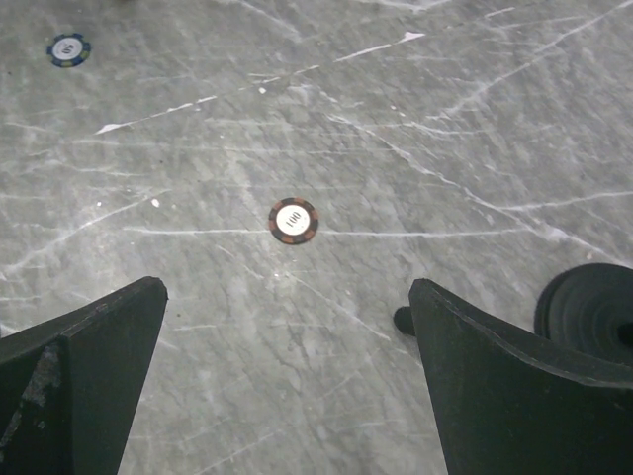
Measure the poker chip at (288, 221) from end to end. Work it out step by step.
Actual span: about 3.9 cm
Opposite edges: (269, 221), (317, 221)
Apparent span = 317 - 269 = 48 px
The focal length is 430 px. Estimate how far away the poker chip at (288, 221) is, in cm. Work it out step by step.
Depth = focal length * actual span / apparent span = 430 * 3.9 / 48 = 34.9 cm
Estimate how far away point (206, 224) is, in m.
0.35
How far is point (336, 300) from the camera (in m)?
0.33
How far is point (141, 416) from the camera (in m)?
0.29
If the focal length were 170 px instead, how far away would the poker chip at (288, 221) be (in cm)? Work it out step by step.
Depth = focal length * actual span / apparent span = 170 * 3.9 / 48 = 13.8 cm
